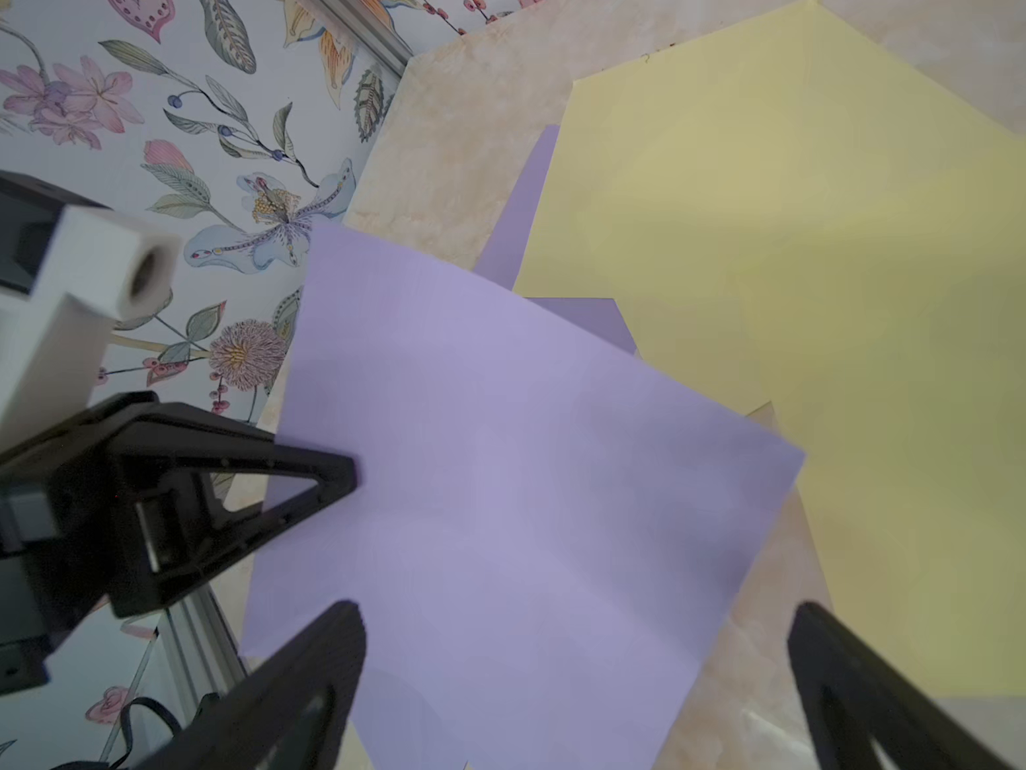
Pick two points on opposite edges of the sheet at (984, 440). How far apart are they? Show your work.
Physical span ≈ 21.3 cm
Endpoints: (984, 157), (984, 694)
Span in the image = 694 − 157 = 537 px
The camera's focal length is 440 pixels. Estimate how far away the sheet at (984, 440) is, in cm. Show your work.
Distance from the camera = focal length × physical span / span in the image = 440 × 21.3 / 537 = 17.5 cm
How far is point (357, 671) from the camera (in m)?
0.09
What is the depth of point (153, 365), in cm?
53.8
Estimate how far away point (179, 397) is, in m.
0.56
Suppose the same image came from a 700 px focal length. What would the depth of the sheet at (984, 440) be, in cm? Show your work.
Distance from the camera = focal length × physical span / span in the image = 700 × 21.3 / 537 = 27.8 cm
